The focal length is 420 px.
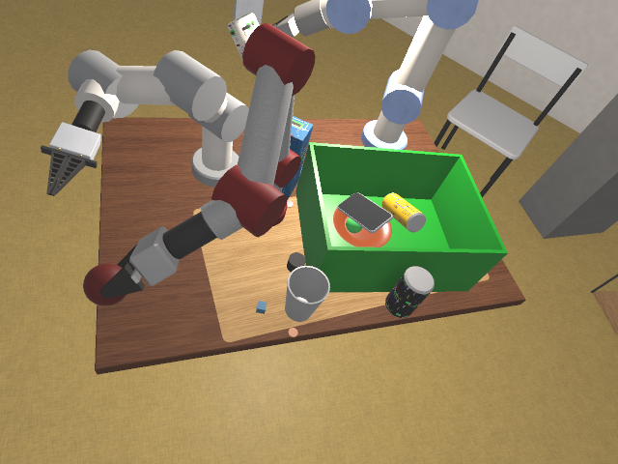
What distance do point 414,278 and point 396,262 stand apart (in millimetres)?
50

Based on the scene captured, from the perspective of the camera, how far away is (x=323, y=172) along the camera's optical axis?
3.446ft

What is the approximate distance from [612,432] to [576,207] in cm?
112.5

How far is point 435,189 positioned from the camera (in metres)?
1.160

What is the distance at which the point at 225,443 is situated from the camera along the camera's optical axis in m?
1.532

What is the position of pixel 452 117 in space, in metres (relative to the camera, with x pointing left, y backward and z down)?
(-0.780, -2.286, -0.622)

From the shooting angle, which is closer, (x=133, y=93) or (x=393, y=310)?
(x=133, y=93)

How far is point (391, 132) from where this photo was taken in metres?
1.223

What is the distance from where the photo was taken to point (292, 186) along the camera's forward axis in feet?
3.455

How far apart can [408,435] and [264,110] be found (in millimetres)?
1520

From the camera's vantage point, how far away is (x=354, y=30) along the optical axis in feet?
3.332

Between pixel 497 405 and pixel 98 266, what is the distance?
5.914ft

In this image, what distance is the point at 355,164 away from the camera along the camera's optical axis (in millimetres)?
1042

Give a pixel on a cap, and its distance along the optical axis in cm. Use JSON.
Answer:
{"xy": [295, 261], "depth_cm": 93.9}

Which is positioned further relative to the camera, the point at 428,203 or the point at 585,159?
the point at 585,159

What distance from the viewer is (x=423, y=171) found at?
3.583 ft

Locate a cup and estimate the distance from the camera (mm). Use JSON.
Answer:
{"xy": [306, 290], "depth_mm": 897}

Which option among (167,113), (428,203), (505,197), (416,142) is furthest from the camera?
(505,197)

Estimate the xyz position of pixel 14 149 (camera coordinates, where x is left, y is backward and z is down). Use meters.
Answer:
(1.483, -2.114, -0.415)

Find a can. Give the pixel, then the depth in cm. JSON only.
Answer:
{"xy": [404, 213], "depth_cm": 102.2}
